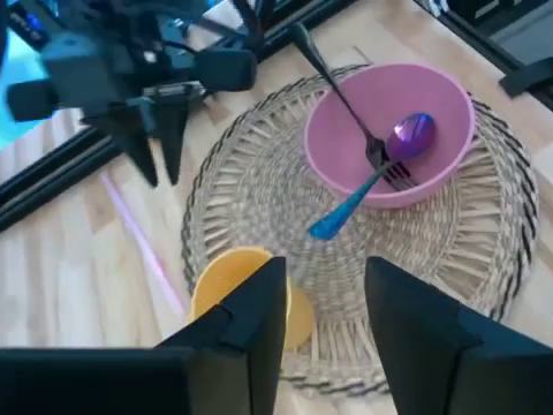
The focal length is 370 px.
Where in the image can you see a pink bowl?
(389, 133)

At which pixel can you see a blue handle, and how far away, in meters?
[355, 201], 0.305 meters

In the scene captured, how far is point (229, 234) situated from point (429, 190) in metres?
0.230

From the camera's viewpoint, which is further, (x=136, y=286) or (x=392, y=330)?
(x=136, y=286)

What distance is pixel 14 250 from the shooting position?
1.887 feet

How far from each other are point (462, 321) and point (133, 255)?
1.561ft

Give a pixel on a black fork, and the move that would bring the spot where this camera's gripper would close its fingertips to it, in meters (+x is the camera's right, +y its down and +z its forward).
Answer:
[355,115], offset (0.065, -0.113, 0.268)

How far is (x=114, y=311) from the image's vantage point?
460 millimetres

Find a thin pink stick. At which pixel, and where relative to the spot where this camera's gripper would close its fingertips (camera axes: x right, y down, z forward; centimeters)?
(148, 254), offset (-17.7, 3.9, 37.0)

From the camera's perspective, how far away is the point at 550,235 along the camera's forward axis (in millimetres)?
318

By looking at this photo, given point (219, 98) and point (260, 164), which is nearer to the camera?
point (260, 164)

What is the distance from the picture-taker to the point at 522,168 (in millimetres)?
347

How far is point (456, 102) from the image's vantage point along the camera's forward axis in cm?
33.1

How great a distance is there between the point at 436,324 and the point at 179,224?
1.453 feet

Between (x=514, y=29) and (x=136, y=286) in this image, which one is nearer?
(x=136, y=286)

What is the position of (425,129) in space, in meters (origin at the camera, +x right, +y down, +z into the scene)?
(0.150, -0.078, 0.366)

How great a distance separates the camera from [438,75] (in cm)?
34.0

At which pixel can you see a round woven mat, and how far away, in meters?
(258, 196), 0.449 meters

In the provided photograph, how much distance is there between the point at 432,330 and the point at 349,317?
0.301 metres

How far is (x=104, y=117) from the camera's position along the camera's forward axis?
300 millimetres

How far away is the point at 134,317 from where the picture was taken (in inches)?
17.53

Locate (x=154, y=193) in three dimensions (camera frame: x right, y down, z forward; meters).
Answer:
(-0.166, -0.020, 0.520)
